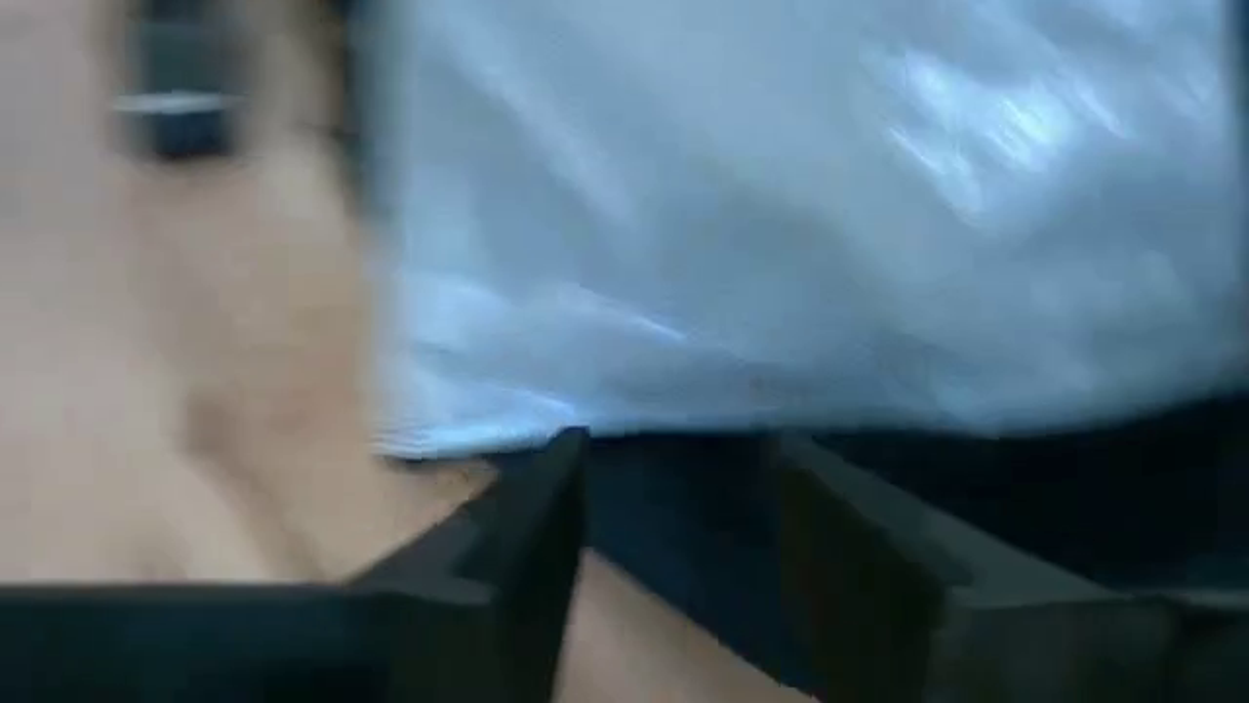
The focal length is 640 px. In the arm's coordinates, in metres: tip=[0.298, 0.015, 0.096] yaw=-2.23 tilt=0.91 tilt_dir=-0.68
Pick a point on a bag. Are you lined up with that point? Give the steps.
Bag: pixel (783, 215)
Spot straight below the gripper: (647, 587)
Error right in the picture ~ 0.027 m
Error up in the picture ~ 0.061 m
Picture right, in the arm's axes = (cos(yaw), sin(yaw)) = (cos(-2.23), sin(-2.23)) = (-0.612, -0.790)
Picture up, in the arm's axes = (-sin(yaw), cos(yaw)) = (0.790, -0.612)
Move = error right * picture right + error up * picture up = 0.027 * (-0.612, -0.790) + 0.061 * (0.790, -0.612) = (0.032, -0.059) m
New position = tip + move = (0.298, 0.015) + (0.032, -0.059) = (0.330, -0.044) m
Distance to move = sqrt(0.032**2 + (-0.059)**2) = 0.067 m
Lined up (within 0.02 m)? 0.067 >= 0.02, so no
